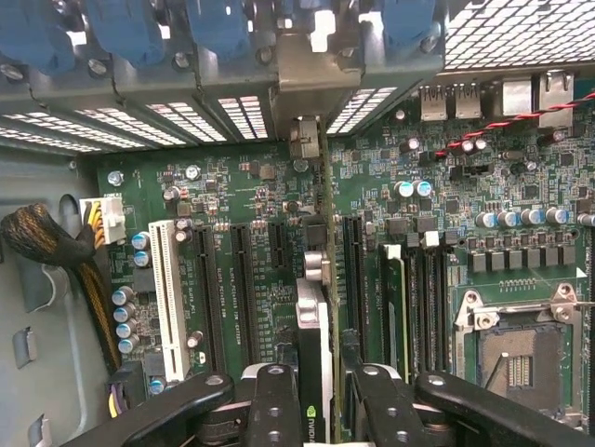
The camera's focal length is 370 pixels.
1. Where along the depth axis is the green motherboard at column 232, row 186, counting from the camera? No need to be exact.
Approx. 20 cm.
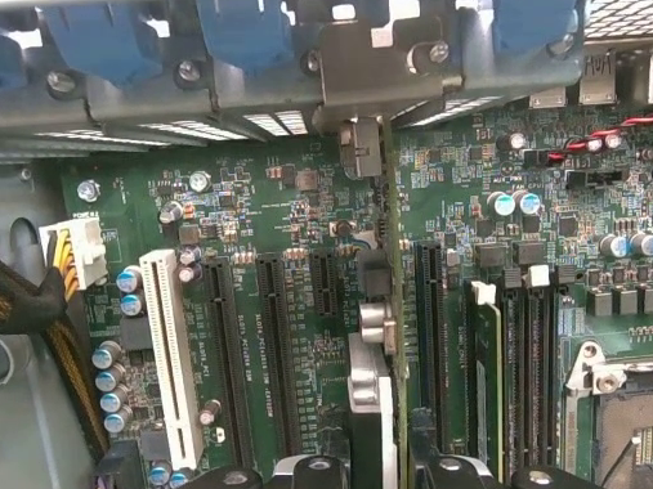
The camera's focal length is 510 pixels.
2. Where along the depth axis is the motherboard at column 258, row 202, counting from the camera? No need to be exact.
Approx. 20 cm.
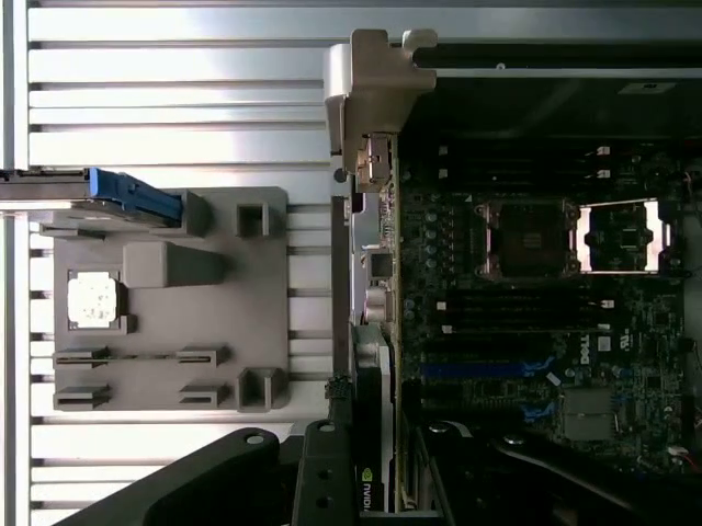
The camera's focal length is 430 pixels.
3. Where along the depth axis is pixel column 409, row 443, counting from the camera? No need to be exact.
Approx. 12 cm.
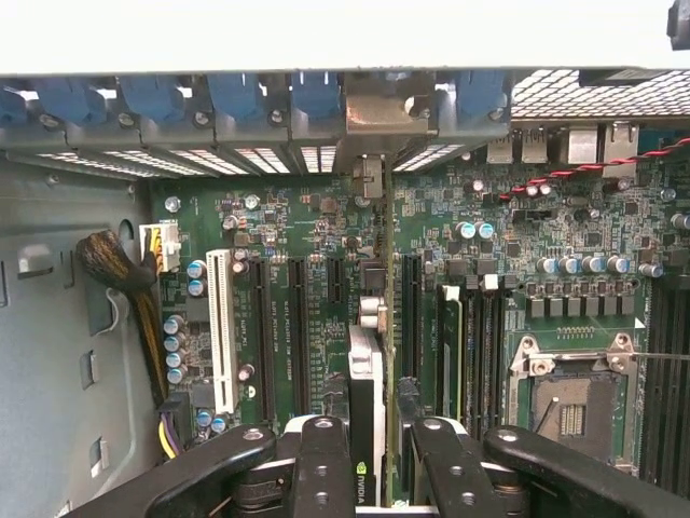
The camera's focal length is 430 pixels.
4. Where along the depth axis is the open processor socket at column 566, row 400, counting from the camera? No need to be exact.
Approx. 24 cm.
